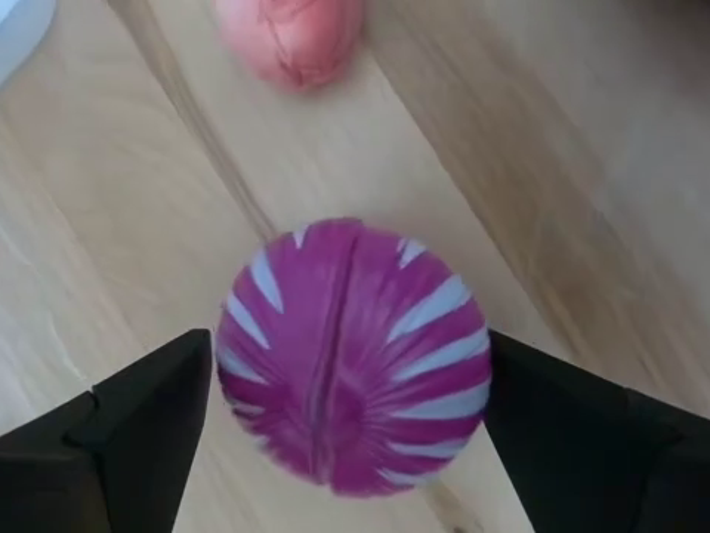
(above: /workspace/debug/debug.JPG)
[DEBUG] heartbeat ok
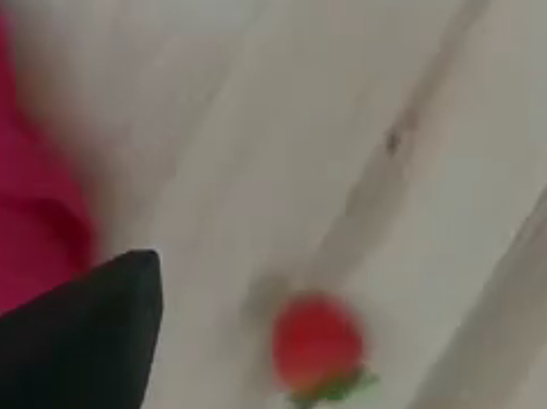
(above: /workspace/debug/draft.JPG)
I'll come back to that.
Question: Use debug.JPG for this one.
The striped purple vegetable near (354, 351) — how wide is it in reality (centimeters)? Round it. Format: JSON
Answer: {"answer_cm": 5}

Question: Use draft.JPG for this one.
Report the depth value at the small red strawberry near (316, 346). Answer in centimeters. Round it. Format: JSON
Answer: {"answer_cm": 20}

